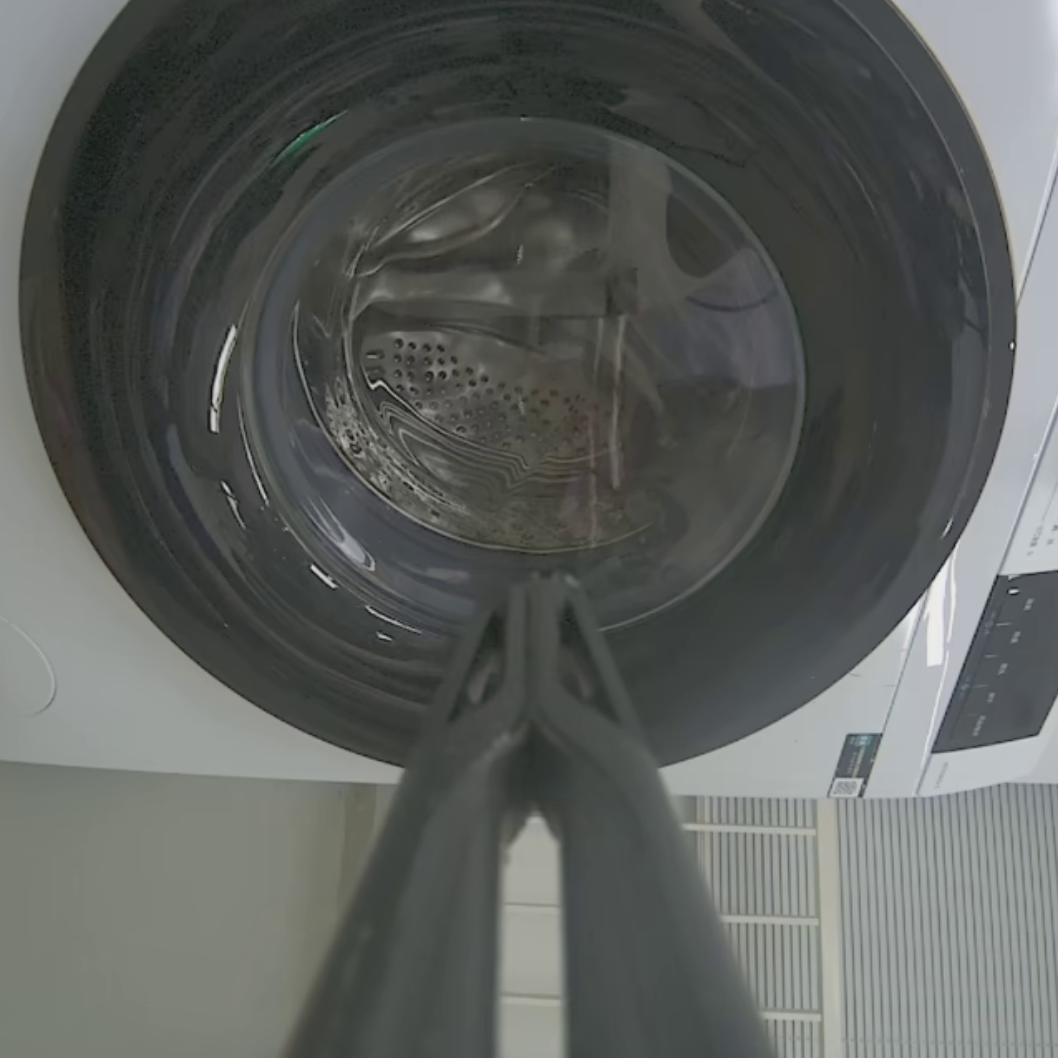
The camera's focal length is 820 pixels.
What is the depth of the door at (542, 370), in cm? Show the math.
Actual span ~ 48.9 cm
Endpoints: (27, 370), (1010, 370)
Apparent span = 1010 - 27 = 983 px
Depth = focal length * actual span / apparent span = 820 * 48.9 / 983 = 40.8 cm
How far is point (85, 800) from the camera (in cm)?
85.2
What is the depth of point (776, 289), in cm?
42.5
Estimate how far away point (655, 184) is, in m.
0.410
